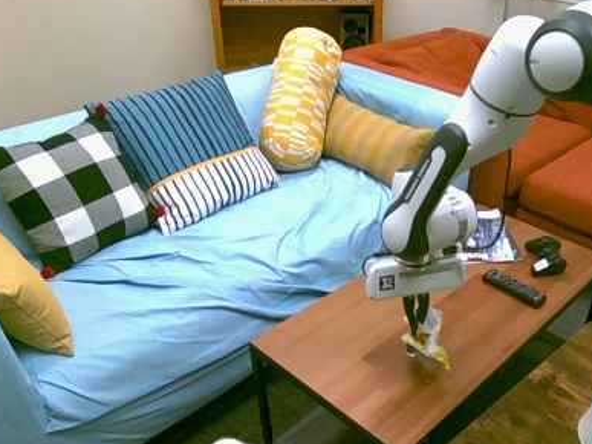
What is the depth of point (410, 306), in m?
1.21
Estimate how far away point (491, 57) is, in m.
0.83
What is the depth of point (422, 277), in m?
1.19
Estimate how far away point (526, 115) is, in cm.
85.8
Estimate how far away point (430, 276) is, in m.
1.19
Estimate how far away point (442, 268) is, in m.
1.19
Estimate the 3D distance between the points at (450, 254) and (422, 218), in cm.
22.1
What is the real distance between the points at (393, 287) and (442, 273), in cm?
10.2
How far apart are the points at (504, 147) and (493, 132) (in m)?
0.04
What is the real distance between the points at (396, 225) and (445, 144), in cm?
16.4
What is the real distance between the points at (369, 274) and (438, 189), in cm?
29.1
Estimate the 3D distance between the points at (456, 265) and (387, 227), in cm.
23.7
